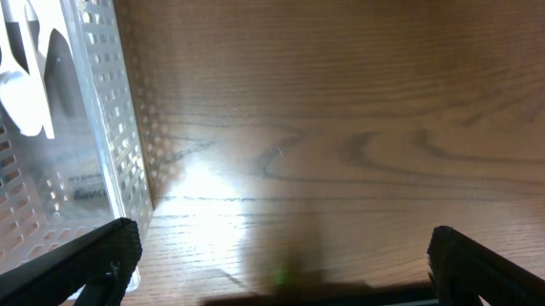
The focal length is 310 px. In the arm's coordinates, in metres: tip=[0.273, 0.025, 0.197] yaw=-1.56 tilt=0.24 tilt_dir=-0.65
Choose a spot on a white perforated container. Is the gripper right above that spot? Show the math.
White perforated container: at (62, 183)
Where the gripper would land: (249, 117)
Offset right in the image ≈ -0.178 m
Offset up in the image ≈ -0.061 m
Image right, in the arm's axes = (cos(yaw), sin(yaw)) = (cos(-1.56), sin(-1.56)) = (0.011, -1.000)
Image up, in the arm's axes = (-sin(yaw), cos(yaw)) = (1.000, 0.011)
Move = offset right × image right + offset up × image up = -0.178 × (0.011, -1.000) + (-0.061) × (1.000, 0.011) = (-0.063, 0.177) m
Target = tip + move = (0.273, 0.025) + (-0.063, 0.177) = (0.210, 0.202) m
Distance to move = √((-0.063)² + 0.177²) = 0.188 m
Lined up (within 0.02 m)? 0.188 ≥ 0.02, so no
